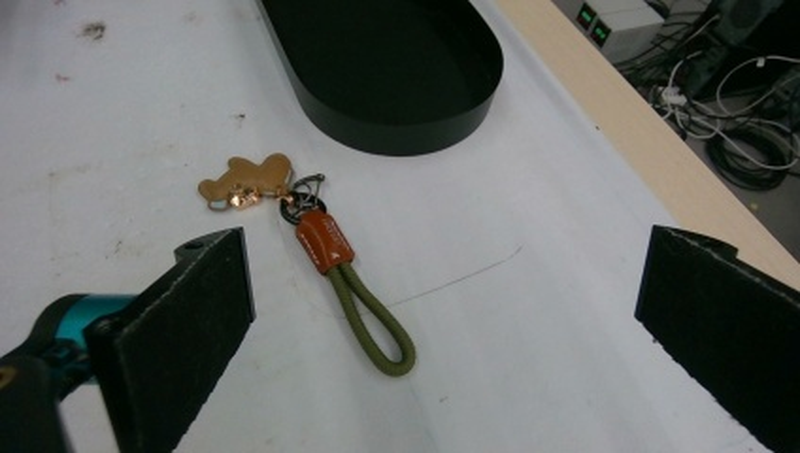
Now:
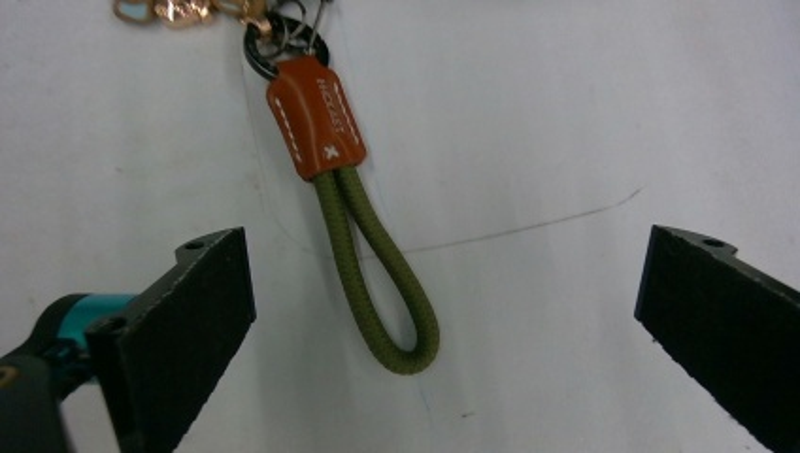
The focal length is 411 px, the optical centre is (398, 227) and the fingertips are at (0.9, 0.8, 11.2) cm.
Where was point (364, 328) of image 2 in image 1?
[368, 350]
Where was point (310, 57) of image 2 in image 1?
[316, 210]
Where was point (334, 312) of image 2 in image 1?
[349, 349]
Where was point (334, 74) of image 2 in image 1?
[331, 216]
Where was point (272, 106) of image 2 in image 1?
[299, 238]
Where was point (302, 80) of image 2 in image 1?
[314, 221]
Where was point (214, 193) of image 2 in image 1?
[270, 292]
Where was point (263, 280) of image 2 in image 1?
[302, 335]
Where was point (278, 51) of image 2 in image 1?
[298, 210]
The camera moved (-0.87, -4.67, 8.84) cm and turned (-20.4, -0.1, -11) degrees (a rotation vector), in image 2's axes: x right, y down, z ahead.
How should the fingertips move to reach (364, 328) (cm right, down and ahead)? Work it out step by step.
Same point in image 1: (368, 350)
Lens distortion: small
With the camera's turn undone = (368, 350) rotated by (20.4, 0.1, 11) degrees = (362, 193)
Disparity in y = 193 - 328 = -135 px
Pixels from centre = 193 - 227 = -34 px
Depth = (focal length · move down - pixels from centre · move ahead) / disparity = (411 · (-4.67) - (-34) · 8.84) / (-135) = (-1919.37 - (-300.56)) / (-135) = -1618.81 / (-135) = 12.0 cm
Right of the camera = (x - centre x) · depth / focal length = (364 - 398) · 12.0 / 411 = -1.0 cm
Down from the camera = (y - centre y) · depth / focal length = (328 - 227) · 12.0 / 411 = 2.9 cm
Offset = (right, down, depth) - fingertips = (-1.0, 2.9, 12.0) - (0.9, 0.8, 11.2) = (-1.9, 2.1, 0.8) cm
Between the fingers? no
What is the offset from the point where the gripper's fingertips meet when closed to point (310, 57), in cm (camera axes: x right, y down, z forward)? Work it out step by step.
Same point in image 1: (316, 210)
Lens distortion: small
With the camera's turn undone = (316, 210) rotated by (20.4, 0.1, 11) degrees = (330, 38)
Disparity in x = 330 - 310 = 20 px
Pixels from centre = 330 - 398 = -68 px
Depth = (focal length · move right - pixels from centre · move ahead) / disparity = (411 · (-0.87) - (-68) · 8.84) / 20 = (-357.57 - (-601.12)) / 20 = 243.55 / 20 = 12.2 cm
Right of the camera = (x - centre x) · depth / focal length = (310 - 398) · 12.2 / 411 = -2.6 cm
Down from the camera = (y - centre y) · depth / focal length = (57 - 227) · 12.2 / 411 = -5.0 cm
Offset = (right, down, depth) - fingertips = (-2.6, -5.0, 12.2) - (0.9, 0.8, 11.2) = (-3.5, -5.8, 1.0) cm
Between the fingers? no
